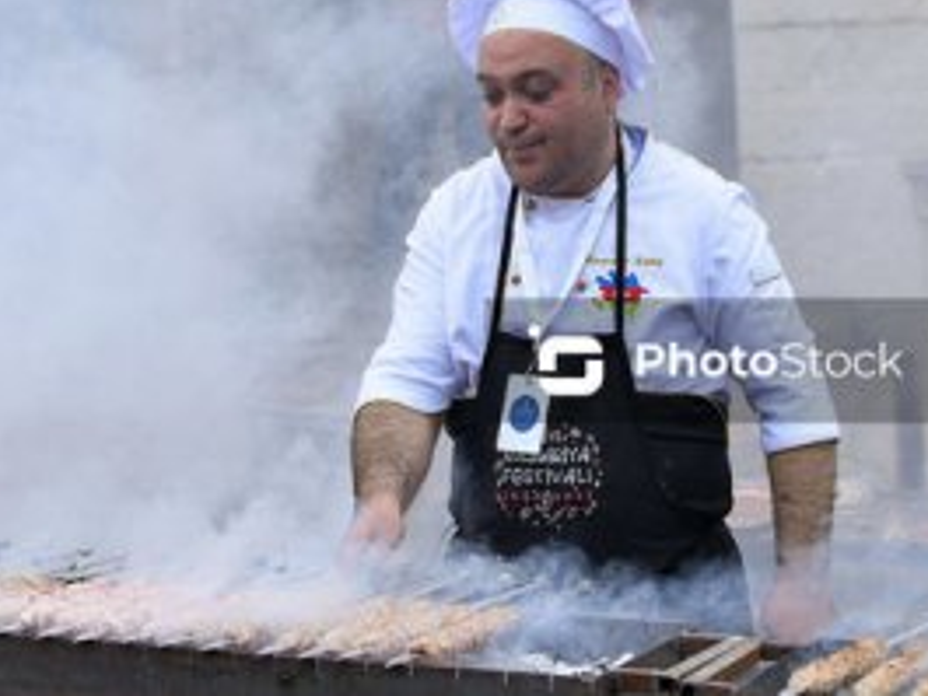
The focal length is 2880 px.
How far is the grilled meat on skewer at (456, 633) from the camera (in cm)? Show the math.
Edges: (409, 651), (517, 615)
True size ≈ 14.3 cm
Size in the image = √((517 − 409)² + (651 − 615)²) = 114 px
Distance = focal length × true size ÷ size in the image = 2880 × 14.3 ÷ 114 = 361.3 cm
